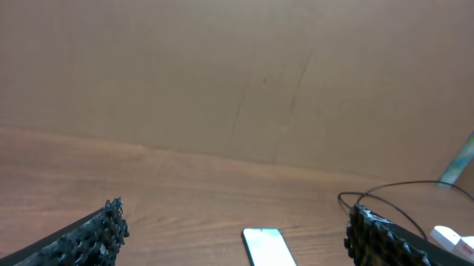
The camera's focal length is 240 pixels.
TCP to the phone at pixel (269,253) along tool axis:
199 millimeters.
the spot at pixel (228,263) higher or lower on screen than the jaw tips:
Lower.
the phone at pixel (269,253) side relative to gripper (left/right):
Right.
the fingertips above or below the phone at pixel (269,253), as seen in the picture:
Above.
